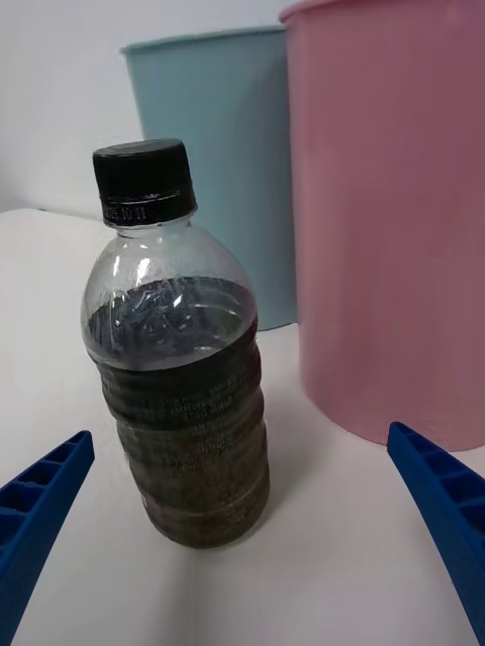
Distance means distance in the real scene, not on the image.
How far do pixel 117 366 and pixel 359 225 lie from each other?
0.395ft

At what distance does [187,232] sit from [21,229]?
26.66 inches

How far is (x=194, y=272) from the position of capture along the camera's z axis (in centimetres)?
13.5

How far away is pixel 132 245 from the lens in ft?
0.427

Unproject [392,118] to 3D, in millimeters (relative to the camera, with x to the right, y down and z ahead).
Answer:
(57, -77, 146)

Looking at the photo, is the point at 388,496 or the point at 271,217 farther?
the point at 271,217

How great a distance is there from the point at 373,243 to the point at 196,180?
158mm

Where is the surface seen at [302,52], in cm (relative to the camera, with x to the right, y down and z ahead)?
(2.7, -11.5, 16.5)

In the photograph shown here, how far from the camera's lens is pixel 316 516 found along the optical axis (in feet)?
0.681

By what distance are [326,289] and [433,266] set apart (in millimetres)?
57

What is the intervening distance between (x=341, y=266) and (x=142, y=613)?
18.6cm

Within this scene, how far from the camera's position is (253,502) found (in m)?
0.192

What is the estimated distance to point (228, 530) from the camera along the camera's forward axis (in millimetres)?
190

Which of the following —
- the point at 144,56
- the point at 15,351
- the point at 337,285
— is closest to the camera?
the point at 337,285

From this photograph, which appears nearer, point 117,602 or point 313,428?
point 117,602

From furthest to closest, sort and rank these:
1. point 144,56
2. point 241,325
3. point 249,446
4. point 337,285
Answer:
point 144,56 → point 337,285 → point 249,446 → point 241,325

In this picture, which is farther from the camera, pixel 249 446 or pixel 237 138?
pixel 237 138

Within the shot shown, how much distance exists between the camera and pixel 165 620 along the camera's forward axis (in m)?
0.174

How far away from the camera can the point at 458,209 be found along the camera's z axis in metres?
0.154

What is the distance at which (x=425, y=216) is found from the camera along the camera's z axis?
16.0 cm

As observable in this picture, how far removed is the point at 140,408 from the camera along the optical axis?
141 mm

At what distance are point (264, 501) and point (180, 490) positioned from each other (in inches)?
2.38

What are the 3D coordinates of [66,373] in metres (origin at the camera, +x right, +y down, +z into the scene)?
(-0.144, 0.040, 0.332)
